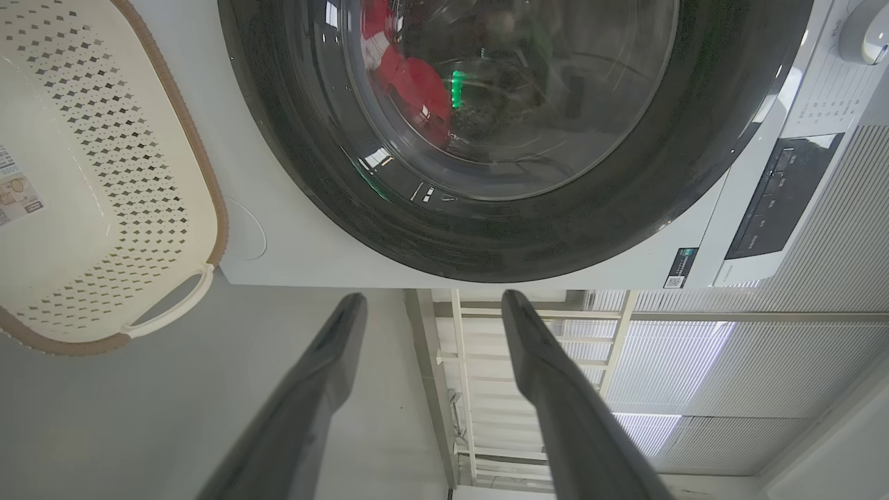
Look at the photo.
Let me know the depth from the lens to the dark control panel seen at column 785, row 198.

34.8cm.

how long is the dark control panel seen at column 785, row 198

13.8cm.

